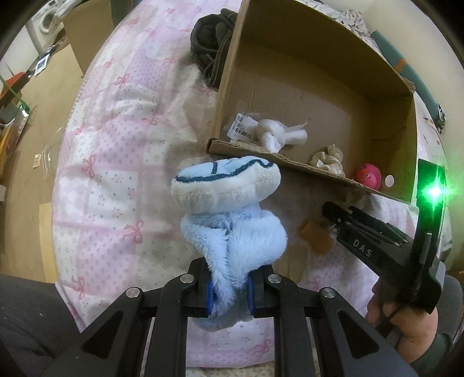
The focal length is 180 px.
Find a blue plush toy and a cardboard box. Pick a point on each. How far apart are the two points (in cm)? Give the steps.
Blue plush toy: at (229, 214), depth ≈ 9.9 cm
Cardboard box: at (290, 162), depth ≈ 11.6 cm
Offset in the image plane ≈ 5.3 cm
Depth offset = 11.6 − 9.9 = 1.7 cm
Distance = √(offset in the image plane² + depth offset²) = √(5.3² + 1.7²) = 5.6 cm
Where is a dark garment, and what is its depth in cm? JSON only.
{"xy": [211, 55], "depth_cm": 20.1}
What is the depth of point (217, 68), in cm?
19.6
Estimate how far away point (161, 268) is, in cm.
14.8
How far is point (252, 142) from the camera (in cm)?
19.5
